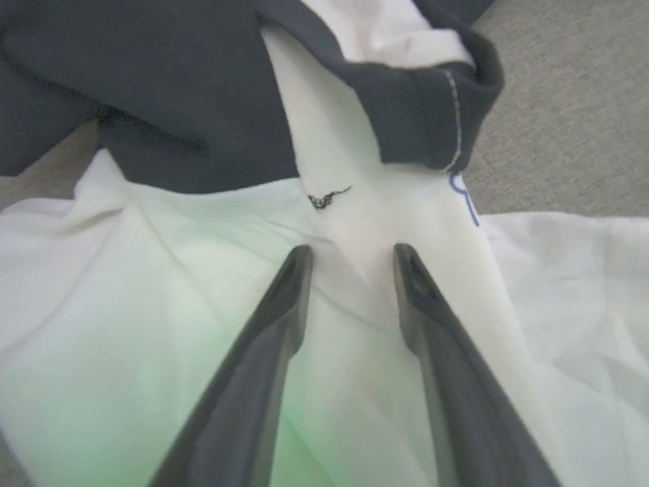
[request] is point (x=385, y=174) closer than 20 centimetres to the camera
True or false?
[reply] True.
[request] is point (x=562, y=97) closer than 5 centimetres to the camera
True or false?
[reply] False.
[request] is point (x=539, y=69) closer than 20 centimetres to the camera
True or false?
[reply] True.
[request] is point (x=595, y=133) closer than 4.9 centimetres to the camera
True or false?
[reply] False.
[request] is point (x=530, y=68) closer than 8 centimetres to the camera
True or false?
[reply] False.
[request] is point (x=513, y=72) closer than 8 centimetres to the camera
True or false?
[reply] False.
